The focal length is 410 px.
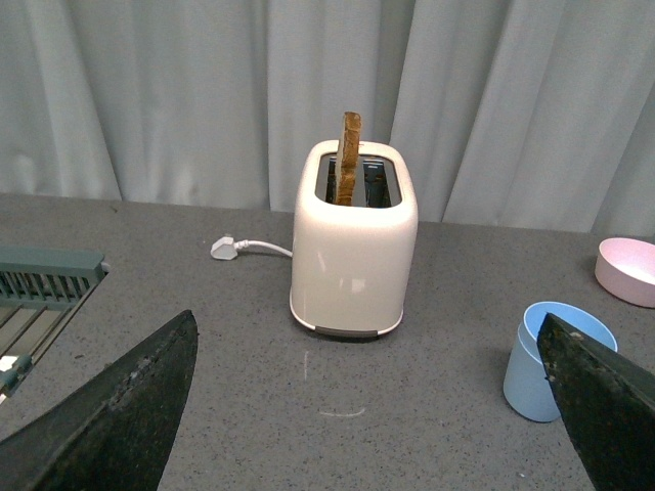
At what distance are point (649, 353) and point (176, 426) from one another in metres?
0.58

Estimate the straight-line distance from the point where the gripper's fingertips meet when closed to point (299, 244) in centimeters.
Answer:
32.5

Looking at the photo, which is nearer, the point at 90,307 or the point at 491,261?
the point at 90,307

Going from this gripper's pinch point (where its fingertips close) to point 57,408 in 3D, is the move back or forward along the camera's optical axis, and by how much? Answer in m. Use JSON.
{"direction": "back", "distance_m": 0.035}

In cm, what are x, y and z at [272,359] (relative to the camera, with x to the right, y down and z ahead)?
(-5.9, 11.8, 44.7)

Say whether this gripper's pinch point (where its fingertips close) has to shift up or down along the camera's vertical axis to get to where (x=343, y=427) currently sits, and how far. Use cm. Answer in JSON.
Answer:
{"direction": "down", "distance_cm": 14.7}

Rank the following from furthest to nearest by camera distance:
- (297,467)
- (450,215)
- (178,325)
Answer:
(450,215) > (297,467) > (178,325)

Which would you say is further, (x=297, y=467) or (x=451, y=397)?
(x=451, y=397)

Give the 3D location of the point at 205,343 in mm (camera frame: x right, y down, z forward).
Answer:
(-138, 104, 462)

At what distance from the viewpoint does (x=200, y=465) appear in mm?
346

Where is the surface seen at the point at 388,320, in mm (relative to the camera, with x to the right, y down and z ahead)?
(70, 78, 463)

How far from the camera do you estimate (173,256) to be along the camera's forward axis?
1.975 feet

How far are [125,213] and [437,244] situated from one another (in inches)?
20.96

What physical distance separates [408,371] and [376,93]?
1.356ft

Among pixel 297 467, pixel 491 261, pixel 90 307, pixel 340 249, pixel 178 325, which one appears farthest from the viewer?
pixel 491 261

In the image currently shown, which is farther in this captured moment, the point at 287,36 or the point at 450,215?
the point at 450,215

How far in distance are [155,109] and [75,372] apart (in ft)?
1.40

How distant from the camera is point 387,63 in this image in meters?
0.60

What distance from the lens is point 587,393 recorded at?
0.08m

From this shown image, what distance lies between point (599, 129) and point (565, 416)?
26.37 inches

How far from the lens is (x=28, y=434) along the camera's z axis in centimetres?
6.2

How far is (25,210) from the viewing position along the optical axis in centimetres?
69.9

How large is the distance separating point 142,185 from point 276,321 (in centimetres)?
41.4

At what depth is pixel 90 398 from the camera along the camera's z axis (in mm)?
69

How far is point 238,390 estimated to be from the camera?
1.352ft

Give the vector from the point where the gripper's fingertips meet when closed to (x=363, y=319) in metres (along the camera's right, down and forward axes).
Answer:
(0.030, 0.057, 0.349)

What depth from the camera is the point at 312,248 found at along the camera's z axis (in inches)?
16.18
